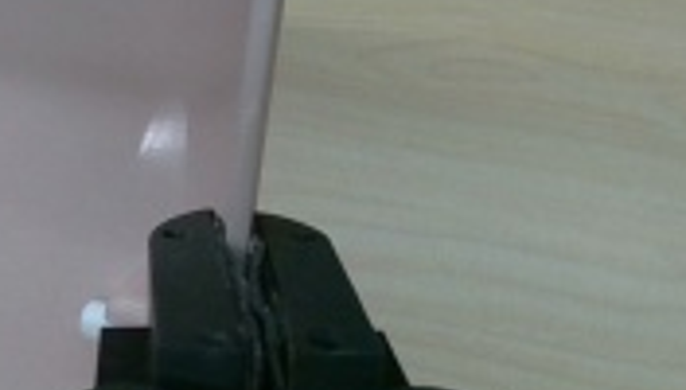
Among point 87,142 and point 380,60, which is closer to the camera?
point 87,142

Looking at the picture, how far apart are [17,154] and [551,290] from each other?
0.185 metres

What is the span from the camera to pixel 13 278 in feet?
0.527

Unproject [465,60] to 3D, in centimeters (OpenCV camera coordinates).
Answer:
(4.1, -4.7, 31.8)

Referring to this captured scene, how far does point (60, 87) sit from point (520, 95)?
0.640 feet

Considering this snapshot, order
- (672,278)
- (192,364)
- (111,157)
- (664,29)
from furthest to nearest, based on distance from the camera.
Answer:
1. (664,29)
2. (672,278)
3. (111,157)
4. (192,364)

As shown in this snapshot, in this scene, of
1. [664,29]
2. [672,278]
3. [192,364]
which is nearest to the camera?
[192,364]

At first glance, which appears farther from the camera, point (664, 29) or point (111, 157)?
point (664, 29)

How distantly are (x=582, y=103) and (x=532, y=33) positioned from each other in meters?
0.032

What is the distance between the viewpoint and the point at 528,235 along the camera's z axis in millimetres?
292

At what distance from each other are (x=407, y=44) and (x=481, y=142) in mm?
46

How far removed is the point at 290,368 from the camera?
0.078 meters

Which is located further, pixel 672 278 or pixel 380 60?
pixel 380 60

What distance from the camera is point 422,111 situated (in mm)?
311

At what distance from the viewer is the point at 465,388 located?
0.898ft

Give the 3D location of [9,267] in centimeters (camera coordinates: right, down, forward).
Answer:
(-6.6, 1.4, 16.0)

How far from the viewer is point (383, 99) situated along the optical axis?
0.313 metres

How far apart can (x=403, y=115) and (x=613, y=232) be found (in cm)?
7.7

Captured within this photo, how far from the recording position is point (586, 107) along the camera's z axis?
310 mm

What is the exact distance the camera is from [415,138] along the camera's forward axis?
307 mm

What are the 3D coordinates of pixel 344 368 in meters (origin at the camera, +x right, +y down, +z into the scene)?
(0.000, 0.016, 0.078)

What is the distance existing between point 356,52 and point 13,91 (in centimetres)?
18.3

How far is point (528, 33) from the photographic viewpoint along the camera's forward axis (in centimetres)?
32.1
